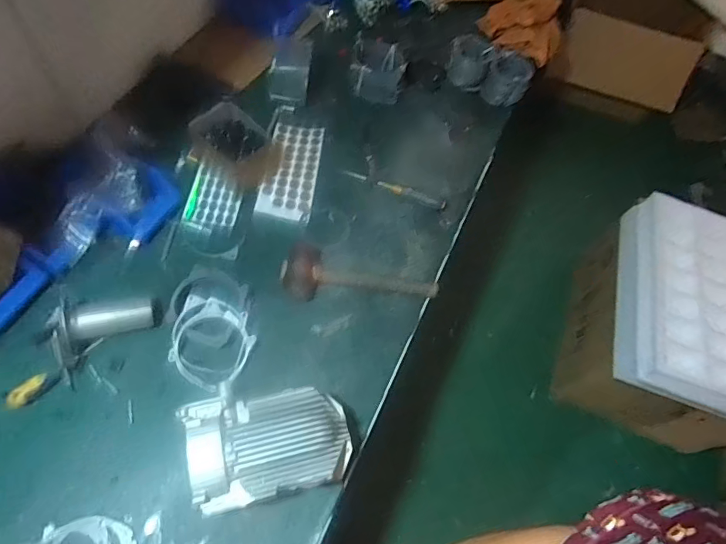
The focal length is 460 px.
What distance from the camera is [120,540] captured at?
2.025ft

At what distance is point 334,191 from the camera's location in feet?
3.048

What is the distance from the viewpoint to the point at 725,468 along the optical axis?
1.554 m

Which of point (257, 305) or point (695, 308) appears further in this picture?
point (695, 308)

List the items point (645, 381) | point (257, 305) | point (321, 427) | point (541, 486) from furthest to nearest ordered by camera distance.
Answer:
point (541, 486) → point (645, 381) → point (257, 305) → point (321, 427)

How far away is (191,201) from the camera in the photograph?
0.878 m

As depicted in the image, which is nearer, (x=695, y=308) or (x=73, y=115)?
(x=73, y=115)

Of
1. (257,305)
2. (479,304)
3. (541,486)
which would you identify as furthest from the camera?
(479,304)

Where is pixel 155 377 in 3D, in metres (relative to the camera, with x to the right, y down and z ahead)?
(-0.326, 0.165, 0.719)

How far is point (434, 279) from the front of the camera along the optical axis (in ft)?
2.829

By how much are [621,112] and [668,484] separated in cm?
145.0

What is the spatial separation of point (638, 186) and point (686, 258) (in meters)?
1.063

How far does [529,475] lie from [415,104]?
1.164 m

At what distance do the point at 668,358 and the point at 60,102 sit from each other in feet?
4.305

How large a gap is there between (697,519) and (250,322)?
2.056 ft

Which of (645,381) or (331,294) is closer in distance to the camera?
(331,294)

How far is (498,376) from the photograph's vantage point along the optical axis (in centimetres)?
155.7

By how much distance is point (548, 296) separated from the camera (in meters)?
1.586

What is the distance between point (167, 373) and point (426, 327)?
102.1cm

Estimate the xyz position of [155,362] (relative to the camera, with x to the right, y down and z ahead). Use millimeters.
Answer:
(-328, 144, 727)

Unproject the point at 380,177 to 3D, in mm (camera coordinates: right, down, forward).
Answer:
(36, -198, 960)

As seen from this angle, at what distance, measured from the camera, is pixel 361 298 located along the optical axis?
32.83 inches

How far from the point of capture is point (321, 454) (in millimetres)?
598
